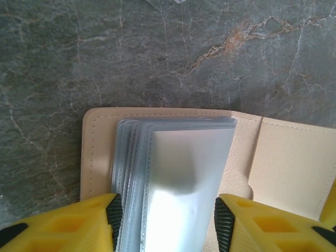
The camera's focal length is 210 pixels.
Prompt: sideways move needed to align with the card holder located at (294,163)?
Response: Right 7.9cm

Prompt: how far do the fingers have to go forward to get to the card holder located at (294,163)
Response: 3.7cm

